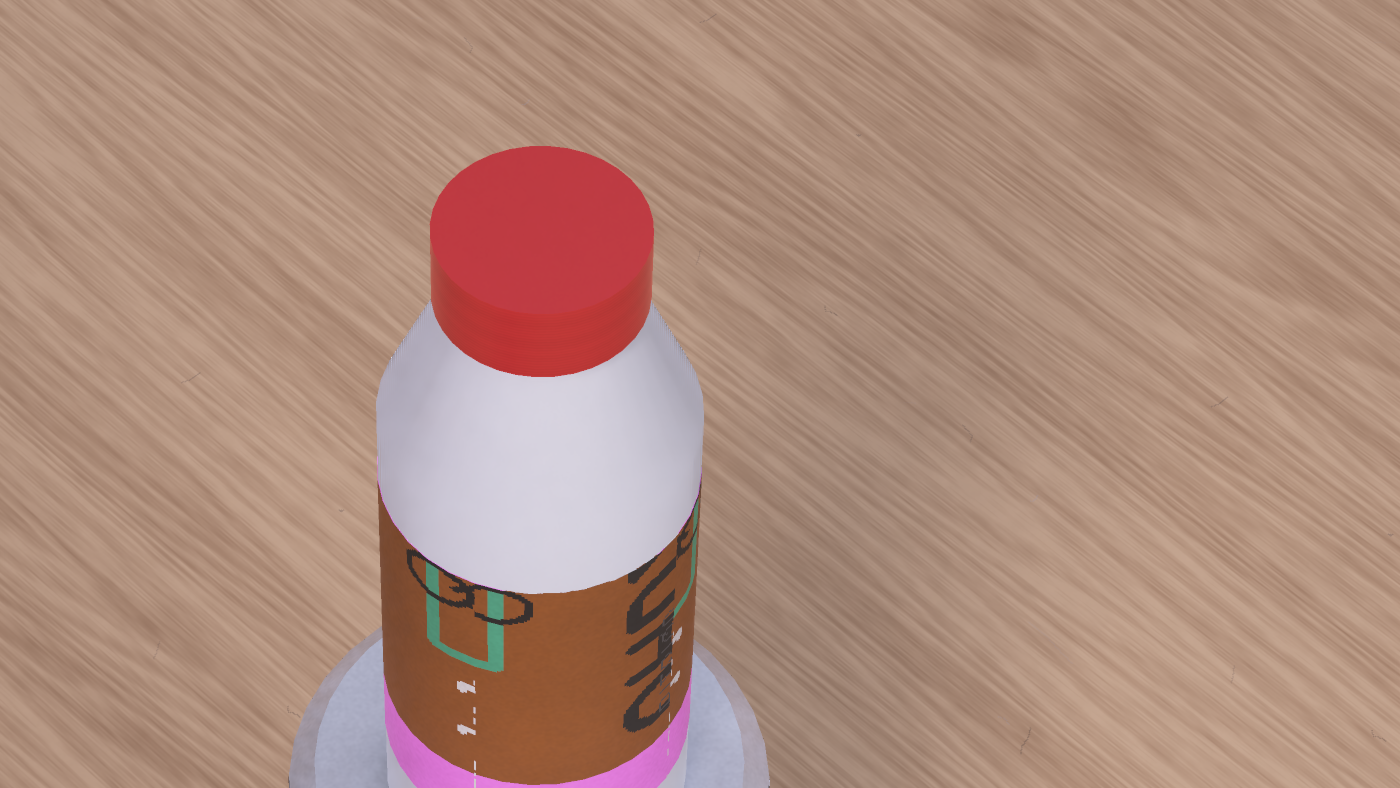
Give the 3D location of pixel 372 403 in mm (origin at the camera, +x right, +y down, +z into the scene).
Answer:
(-72, 2, 1074)

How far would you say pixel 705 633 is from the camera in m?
1.037

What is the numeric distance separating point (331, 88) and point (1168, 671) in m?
0.248

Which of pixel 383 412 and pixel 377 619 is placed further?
pixel 377 619

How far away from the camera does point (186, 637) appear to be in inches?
40.62

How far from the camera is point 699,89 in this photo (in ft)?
3.733

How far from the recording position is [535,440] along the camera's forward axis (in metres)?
0.657

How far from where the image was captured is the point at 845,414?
1077 mm

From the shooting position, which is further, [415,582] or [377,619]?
[377,619]

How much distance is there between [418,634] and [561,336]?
6.8 centimetres

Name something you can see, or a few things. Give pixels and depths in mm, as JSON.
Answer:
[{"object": "bottle", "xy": [539, 492], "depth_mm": 661}]

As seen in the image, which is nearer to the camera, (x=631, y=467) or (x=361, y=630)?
(x=631, y=467)

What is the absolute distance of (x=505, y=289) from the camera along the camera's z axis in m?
0.642

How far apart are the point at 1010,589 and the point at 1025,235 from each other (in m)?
0.102

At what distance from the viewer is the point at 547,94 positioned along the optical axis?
1135 mm

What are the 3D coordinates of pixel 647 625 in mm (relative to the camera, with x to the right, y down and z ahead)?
(-7, 33, 690)

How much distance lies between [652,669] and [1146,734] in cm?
34.1

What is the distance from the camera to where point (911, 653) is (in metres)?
1.035
